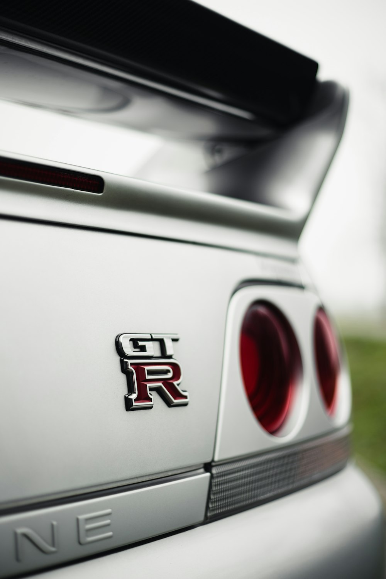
shallower of the smoked reflector strip @ (275, 473) and the gt-r badge = The gt-r badge.
the taillight lens @ (270, 364) distance from the smoked reflector strip @ (275, 473) = 123 mm.
less depth (point (9, 273) vs the taillight lens @ (270, 364)) = Point (9, 273).
more remote of point (53, 449) and point (207, 387) = Point (207, 387).
point (305, 391) depth (from camera) = 764 mm.
straight-line distance point (53, 449) to the gt-r badge @ (150, 369) = 116 mm.
line length point (305, 391) to point (207, 387) = 158 mm.
